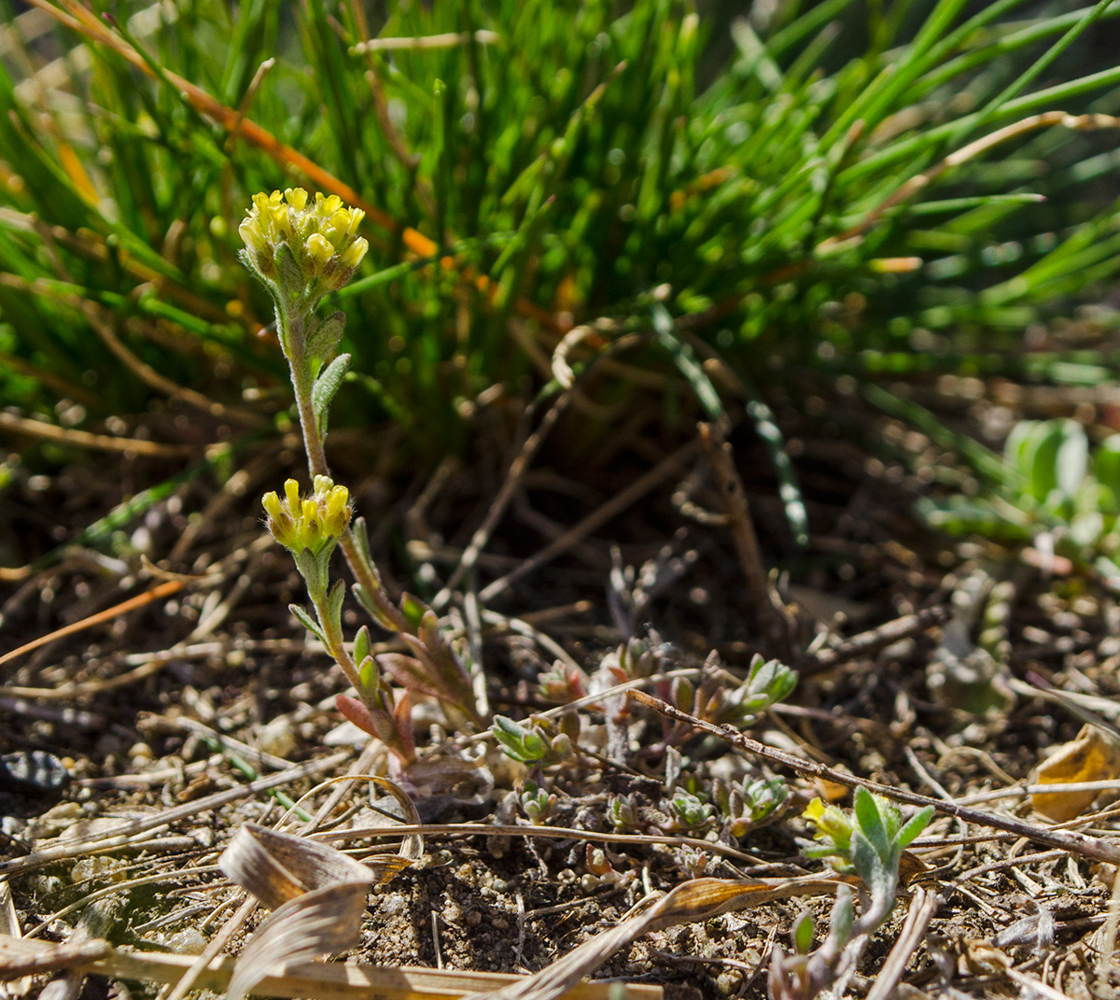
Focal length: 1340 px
breadth of the brown twig at (745, 536) - 0.3 cm
length of the yellow flowering plant at (319, 519) - 5.4 cm
camera range to the yellow flowering plant at (319, 519) - 12.2 cm
